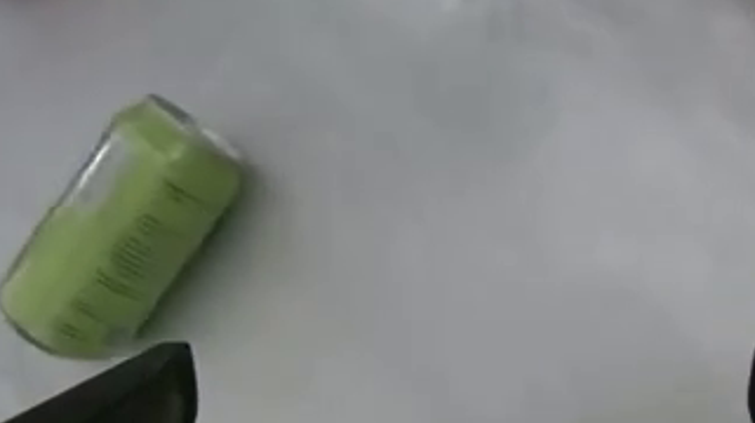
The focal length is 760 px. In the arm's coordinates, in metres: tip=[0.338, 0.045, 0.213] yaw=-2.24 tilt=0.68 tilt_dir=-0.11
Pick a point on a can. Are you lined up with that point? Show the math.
Can: pixel (154, 191)
Spot straight below the gripper: (648, 400)
Offset right in the picture: about -0.197 m
Offset up in the picture: about 0.090 m
Picture right, in the arm's axes = (cos(yaw), sin(yaw)) = (cos(-2.24), sin(-2.24)) = (-0.620, -0.784)
Picture up, in the arm's axes = (-sin(yaw), cos(yaw)) = (0.784, -0.620)
Move = offset right * picture right + offset up * picture up = -0.197 * (-0.620, -0.784) + 0.090 * (0.784, -0.620) = (0.193, 0.099) m
Target = tip + move = (0.338, 0.045) + (0.193, 0.099) = (0.531, 0.144) m
Distance to move = sqrt(0.193^2 + 0.099^2) = 0.217 m
Lined up (within 0.02 m)? 0.217 >= 0.02, so no
